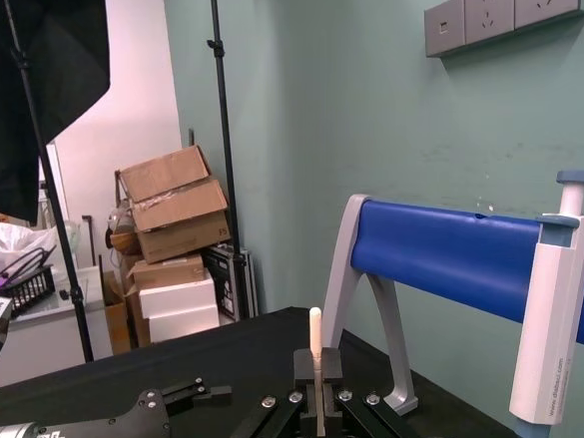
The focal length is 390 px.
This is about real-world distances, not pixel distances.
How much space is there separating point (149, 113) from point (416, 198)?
6.983 ft

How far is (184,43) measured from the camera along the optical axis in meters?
2.27

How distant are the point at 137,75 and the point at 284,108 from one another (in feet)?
5.15

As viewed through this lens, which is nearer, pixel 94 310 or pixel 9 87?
pixel 9 87

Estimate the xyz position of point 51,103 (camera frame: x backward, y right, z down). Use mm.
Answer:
(-1027, -633, -305)

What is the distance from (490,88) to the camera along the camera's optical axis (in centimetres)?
68.7

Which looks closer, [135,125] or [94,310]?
[94,310]

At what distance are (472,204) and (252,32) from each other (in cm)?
108.2

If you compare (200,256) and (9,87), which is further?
(200,256)

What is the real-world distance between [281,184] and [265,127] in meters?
0.23

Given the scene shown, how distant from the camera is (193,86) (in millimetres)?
2238

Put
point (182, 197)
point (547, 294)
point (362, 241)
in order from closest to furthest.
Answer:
point (547, 294)
point (362, 241)
point (182, 197)

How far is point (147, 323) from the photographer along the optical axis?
172.0 centimetres

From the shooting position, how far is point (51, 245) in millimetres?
1156

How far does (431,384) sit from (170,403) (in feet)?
1.18

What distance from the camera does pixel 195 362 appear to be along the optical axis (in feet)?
2.07

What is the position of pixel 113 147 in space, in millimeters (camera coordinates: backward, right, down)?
(-2445, -1115, -449)

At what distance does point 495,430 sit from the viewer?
44.3cm

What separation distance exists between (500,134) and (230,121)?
4.256ft

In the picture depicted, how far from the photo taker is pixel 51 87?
3.371 feet

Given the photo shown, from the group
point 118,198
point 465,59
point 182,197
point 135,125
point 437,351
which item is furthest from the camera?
point 135,125

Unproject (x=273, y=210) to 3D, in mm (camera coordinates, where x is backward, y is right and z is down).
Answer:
(-1529, -74, -35)

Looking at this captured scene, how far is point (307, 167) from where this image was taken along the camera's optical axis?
1.26 m
